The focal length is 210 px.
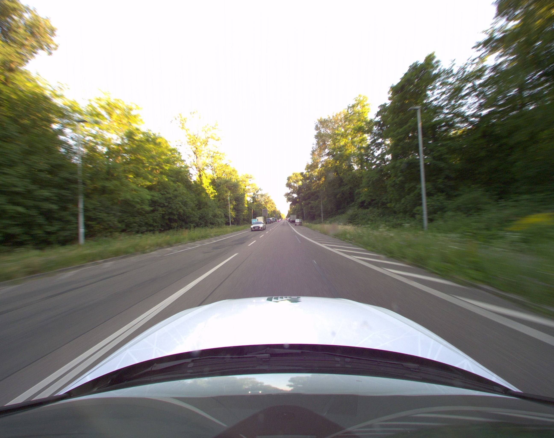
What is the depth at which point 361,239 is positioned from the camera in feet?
37.6

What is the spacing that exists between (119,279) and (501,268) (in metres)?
9.51

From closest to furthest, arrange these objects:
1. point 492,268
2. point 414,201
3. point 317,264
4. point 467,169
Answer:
point 492,268
point 317,264
point 414,201
point 467,169

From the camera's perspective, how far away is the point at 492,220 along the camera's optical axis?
10.1m

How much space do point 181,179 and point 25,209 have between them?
62.9 feet

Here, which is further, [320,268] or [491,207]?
[491,207]

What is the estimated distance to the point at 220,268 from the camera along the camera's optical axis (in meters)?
6.59

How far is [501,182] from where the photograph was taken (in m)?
15.8

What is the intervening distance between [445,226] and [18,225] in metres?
24.4

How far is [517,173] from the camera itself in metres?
14.6

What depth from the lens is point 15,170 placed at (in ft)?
35.3

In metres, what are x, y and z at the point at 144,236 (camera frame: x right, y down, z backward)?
(-13.37, 1.77, -20.31)

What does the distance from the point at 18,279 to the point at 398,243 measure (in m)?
13.1

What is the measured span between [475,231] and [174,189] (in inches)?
1049

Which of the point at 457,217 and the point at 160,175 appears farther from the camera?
the point at 160,175

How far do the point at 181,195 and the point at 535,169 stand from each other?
2878 cm

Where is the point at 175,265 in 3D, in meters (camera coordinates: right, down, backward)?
(-3.86, 1.73, -7.62)

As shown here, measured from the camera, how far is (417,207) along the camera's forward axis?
53.7ft

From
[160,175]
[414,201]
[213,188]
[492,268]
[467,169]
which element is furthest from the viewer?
[213,188]

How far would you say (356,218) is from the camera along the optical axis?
27475 millimetres

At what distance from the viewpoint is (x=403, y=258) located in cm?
694

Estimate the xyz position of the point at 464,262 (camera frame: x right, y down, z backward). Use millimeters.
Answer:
(4624, 1103, -5226)

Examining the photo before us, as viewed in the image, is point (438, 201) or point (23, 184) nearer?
point (23, 184)
